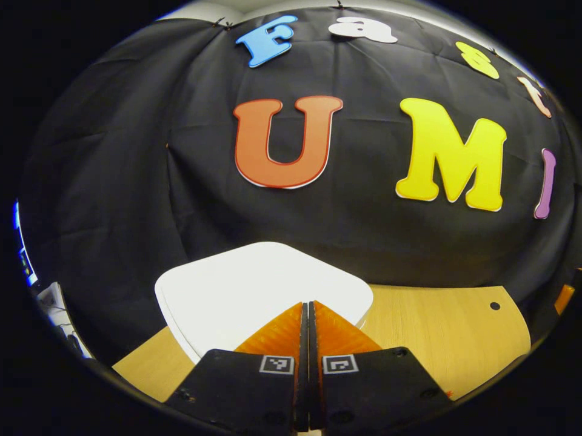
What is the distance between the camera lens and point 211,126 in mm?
498

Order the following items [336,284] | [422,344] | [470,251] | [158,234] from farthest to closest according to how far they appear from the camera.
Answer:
[158,234] → [470,251] → [422,344] → [336,284]

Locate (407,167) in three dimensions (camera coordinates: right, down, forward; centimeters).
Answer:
(26.0, -13.4, 37.0)

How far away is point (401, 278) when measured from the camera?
0.477m

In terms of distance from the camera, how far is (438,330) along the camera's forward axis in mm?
300

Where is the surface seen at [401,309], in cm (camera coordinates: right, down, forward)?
(29.7, 28.6, 41.2)

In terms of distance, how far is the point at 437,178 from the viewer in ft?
1.133

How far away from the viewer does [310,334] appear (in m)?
0.094

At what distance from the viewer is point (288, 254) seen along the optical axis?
0.254m

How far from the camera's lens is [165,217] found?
59.5 centimetres

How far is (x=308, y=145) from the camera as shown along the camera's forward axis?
437 mm

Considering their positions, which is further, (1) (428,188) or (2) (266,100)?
(2) (266,100)

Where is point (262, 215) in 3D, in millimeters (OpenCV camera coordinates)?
(-76, -8, 516)

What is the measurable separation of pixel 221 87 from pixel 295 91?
26.5cm

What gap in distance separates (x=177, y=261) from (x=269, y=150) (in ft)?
1.858

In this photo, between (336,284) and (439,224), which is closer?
(336,284)

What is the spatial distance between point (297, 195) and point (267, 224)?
12.4 cm

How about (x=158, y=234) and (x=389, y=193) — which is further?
(x=158, y=234)

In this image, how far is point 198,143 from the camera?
1.703ft

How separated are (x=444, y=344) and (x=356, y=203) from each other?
0.472 meters

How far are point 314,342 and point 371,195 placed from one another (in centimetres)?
40.0

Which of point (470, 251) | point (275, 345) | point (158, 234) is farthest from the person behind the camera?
point (158, 234)

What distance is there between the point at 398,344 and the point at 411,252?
274mm
